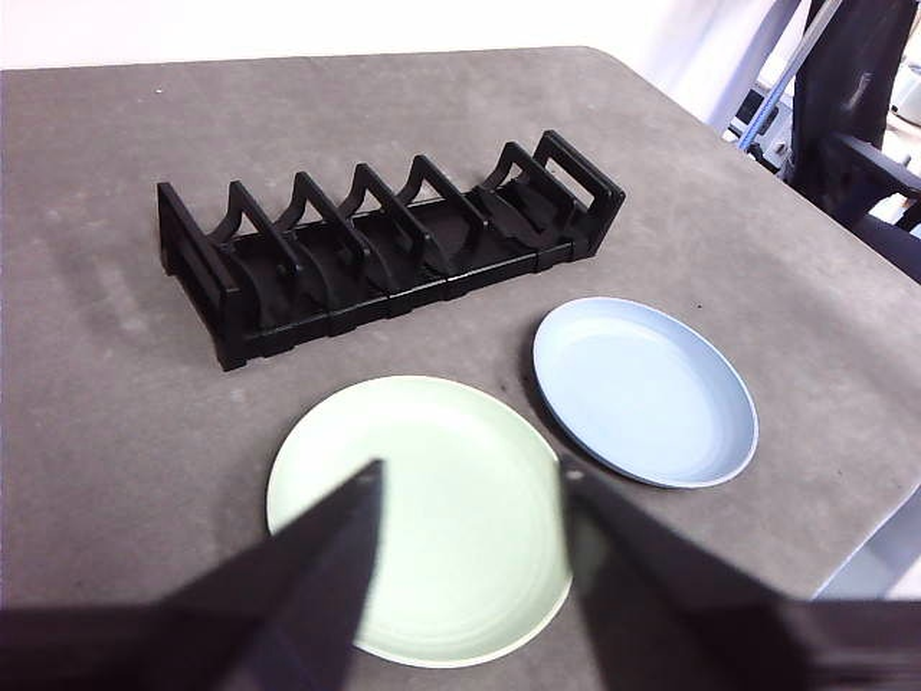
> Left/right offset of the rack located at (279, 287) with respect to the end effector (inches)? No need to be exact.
6 in to the left
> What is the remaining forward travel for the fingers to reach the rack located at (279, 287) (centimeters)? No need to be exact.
36 cm
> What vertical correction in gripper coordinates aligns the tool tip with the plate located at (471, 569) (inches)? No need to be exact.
8 in down
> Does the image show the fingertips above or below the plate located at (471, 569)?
above
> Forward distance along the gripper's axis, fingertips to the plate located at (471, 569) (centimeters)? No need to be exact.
22 cm
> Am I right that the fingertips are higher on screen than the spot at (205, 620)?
yes
